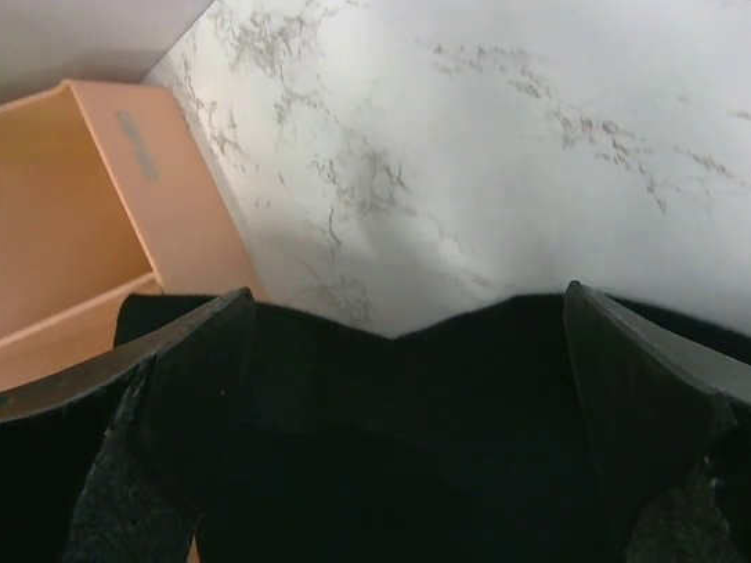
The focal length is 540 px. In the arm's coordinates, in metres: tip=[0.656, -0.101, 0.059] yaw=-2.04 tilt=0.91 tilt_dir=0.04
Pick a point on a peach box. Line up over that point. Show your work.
Peach box: at (61, 217)
Where the gripper would land: (463, 279)
Offset right in the image ≈ -0.161 m
Offset up in the image ≈ 0.017 m
Image right, in the arm's axes = (cos(yaw), sin(yaw)) = (cos(-2.04), sin(-2.04)) = (-0.452, -0.892)
Image up, in the arm's axes = (-sin(yaw), cos(yaw)) = (0.892, -0.452)
Move = offset right · image right + offset up · image up = -0.161 · (-0.452, -0.892) + 0.017 · (0.892, -0.452) = (0.088, 0.136) m
Goal = tip + move = (0.656, -0.101) + (0.088, 0.136) = (0.744, 0.035) m
Distance to move = √(0.088² + 0.136²) = 0.162 m
Lined up before the move (within 0.02 m)? 0.162 ≥ 0.02, so no
